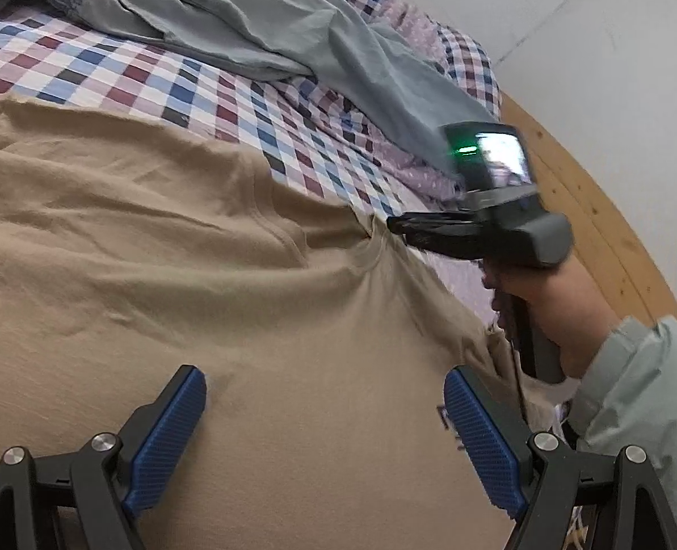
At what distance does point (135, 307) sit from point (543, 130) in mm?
1310

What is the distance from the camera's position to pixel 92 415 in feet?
0.278

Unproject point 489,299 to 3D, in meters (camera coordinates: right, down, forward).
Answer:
(0.268, 0.043, 0.579)

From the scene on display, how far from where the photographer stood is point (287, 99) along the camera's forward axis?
1.559ft

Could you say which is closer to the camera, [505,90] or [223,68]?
[223,68]

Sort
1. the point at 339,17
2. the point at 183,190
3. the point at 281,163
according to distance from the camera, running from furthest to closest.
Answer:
the point at 339,17, the point at 281,163, the point at 183,190

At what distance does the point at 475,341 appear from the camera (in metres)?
0.357

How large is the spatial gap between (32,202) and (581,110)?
1420 millimetres

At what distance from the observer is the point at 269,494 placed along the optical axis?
0.370ft

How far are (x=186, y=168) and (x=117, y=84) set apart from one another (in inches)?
4.50

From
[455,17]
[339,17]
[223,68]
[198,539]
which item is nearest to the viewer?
[198,539]

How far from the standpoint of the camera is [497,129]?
0.235 meters

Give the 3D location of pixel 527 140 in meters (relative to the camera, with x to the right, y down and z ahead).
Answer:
(0.677, -0.476, 1.047)

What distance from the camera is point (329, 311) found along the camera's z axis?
228mm

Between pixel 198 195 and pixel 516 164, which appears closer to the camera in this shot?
pixel 198 195

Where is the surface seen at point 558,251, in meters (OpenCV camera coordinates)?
(0.159, -0.017, 0.217)

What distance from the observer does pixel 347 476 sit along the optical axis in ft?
0.467

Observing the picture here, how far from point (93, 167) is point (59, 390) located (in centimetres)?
12.7

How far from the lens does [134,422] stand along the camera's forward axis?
0.245 feet

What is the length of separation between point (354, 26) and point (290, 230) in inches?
21.42

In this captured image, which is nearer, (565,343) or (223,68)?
(565,343)

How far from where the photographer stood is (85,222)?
13.4cm

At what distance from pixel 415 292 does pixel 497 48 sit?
57.82 inches
